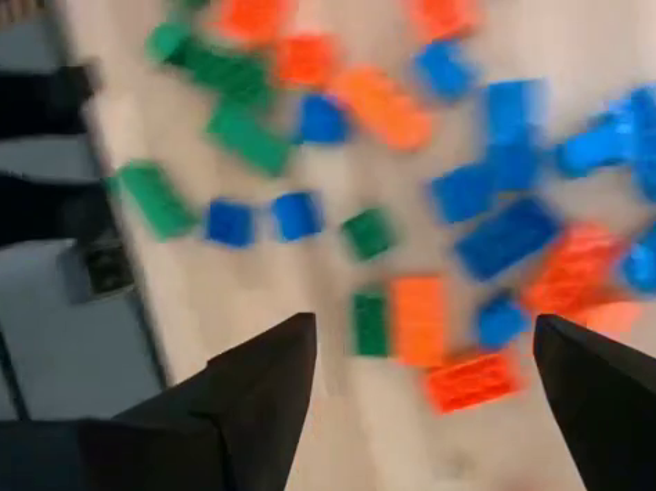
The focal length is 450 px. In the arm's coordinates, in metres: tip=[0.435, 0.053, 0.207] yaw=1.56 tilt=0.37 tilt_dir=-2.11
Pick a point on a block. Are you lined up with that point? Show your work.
Block: at (512, 235)
Spot straight below the gripper: (501, 233)
Offset right in the image ~ 0.007 m
Offset up in the image ~ -0.001 m
Image right, in the arm's axes = (cos(yaw), sin(yaw)) = (cos(1.56), sin(1.56)) = (0.011, 1.000)
Image up, in the arm's axes = (-sin(yaw), cos(yaw)) = (-1.000, 0.011)
Move = offset right * image right + offset up * image up = 0.007 * (0.011, 1.000) + (-0.001) * (-1.000, 0.011) = (0.001, 0.007) m
Goal = tip + move = (0.435, 0.053) + (0.001, 0.007) = (0.436, 0.060) m
Distance to move = sqrt(0.001**2 + 0.007**2) = 0.007 m
Lined up (within 0.02 m)? 0.007 < 0.02, so yes
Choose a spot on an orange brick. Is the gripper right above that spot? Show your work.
Orange brick: at (417, 291)
Spot straight below the gripper: (501, 233)
Offset right in the image ~ -0.055 m
Offset up in the image ~ -0.043 m
Image right, in the arm's axes = (cos(yaw), sin(yaw)) = (cos(1.56), sin(1.56)) = (0.011, 1.000)
Image up, in the arm's axes = (-sin(yaw), cos(yaw)) = (-1.000, 0.011)
Move = offset right * image right + offset up * image up = -0.055 * (0.011, 1.000) + (-0.043) * (-1.000, 0.011) = (0.042, -0.055) m
Goal = tip + move = (0.435, 0.053) + (0.042, -0.055) = (0.477, -0.002) m
Distance to move = sqrt(0.042**2 + (-0.055)**2) = 0.069 m
Lined up (within 0.02 m)? 0.069 >= 0.02, so no
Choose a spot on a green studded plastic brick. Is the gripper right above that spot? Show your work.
Green studded plastic brick: at (143, 179)
Spot straight below the gripper: (501, 233)
Offset right in the image ~ -0.273 m
Offset up in the image ~ 0.031 m
Image right, in the arm's axes = (cos(yaw), sin(yaw)) = (cos(1.56), sin(1.56)) = (0.011, 1.000)
Image up, in the arm's axes = (-sin(yaw), cos(yaw)) = (-1.000, 0.011)
Move = offset right * image right + offset up * image up = -0.273 * (0.011, 1.000) + 0.031 * (-1.000, 0.011) = (-0.034, -0.273) m
Goal = tip + move = (0.435, 0.053) + (-0.034, -0.273) = (0.401, -0.220) m
Distance to move = sqrt((-0.034)**2 + (-0.273)**2) = 0.275 m
Lined up (within 0.02 m)? 0.275 >= 0.02, so no
